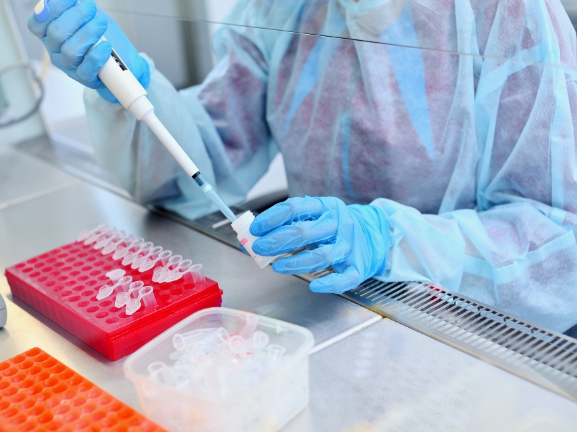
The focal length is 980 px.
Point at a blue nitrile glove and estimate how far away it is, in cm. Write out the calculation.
Position in the image: (328, 239)
Endpoints: (249, 228), (388, 250)
Size in the image = sqrt((388 - 249)^2 + (250 - 228)^2) = 141 px
True size ≈ 14.0 cm
Distance from the camera = focal length * true size / size in the image = 980 * 14.0 / 141 = 97.3 cm
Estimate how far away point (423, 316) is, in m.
0.946
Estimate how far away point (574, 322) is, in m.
1.045
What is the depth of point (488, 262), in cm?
103.9
